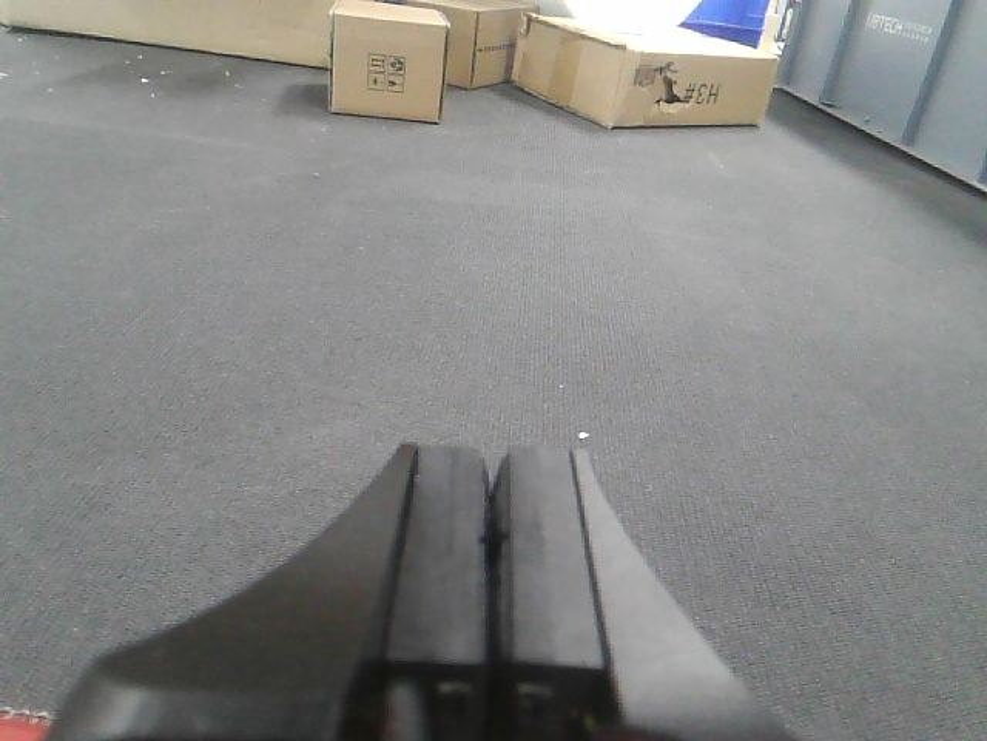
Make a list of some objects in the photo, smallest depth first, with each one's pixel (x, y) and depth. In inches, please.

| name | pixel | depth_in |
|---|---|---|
| small cardboard box | [389, 60] | 30.6 |
| small cardboard box | [668, 76] | 35.5 |
| small cardboard box | [483, 33] | 39.2 |

